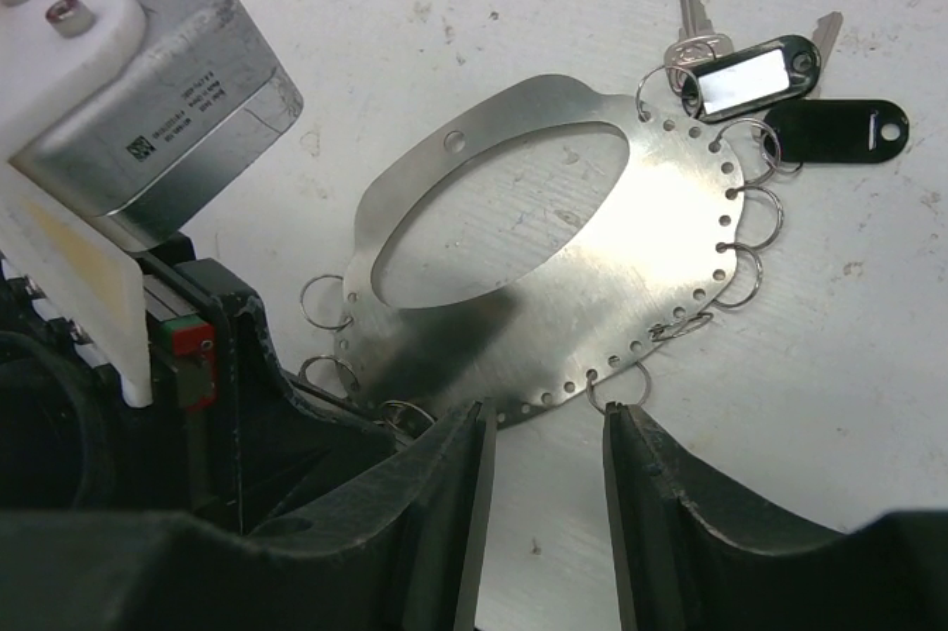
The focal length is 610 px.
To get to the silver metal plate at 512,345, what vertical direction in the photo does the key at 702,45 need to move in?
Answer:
down
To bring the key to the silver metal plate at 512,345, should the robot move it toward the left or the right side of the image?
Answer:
left
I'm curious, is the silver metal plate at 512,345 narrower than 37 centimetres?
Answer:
yes
